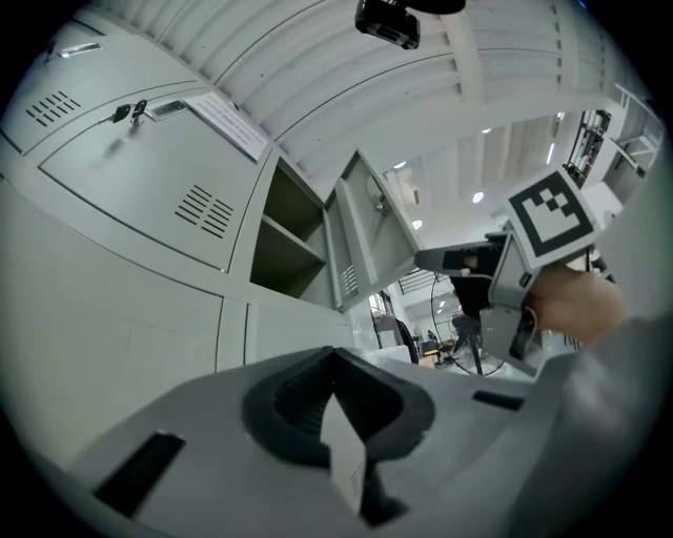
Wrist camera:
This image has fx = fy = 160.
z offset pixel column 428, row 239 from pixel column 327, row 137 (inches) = 146
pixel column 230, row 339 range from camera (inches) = 6
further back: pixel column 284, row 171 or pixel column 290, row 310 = pixel column 284, row 171
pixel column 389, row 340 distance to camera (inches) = 68
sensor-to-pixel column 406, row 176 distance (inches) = 164
